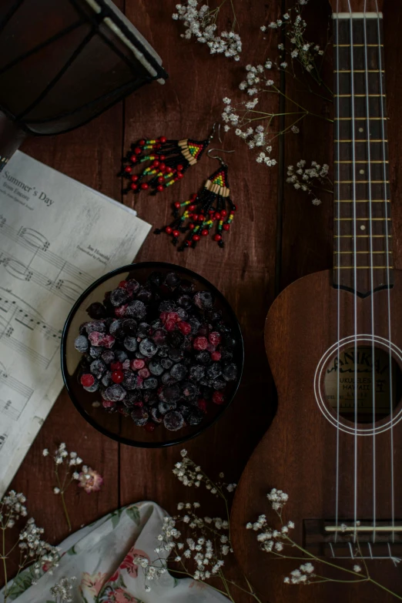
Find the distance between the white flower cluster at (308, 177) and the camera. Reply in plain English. It's 51.0 cm away.
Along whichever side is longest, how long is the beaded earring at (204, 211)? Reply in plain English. Looks like 8.2 cm.
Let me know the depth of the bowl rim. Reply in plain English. Estimated at 48.4 cm.
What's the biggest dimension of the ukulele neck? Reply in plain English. It's 18.4 cm long.
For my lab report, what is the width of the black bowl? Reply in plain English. About 12.7 cm.
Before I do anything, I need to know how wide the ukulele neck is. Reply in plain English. Just about 3.3 cm.
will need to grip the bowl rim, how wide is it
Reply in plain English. I'd say 12.7 cm.
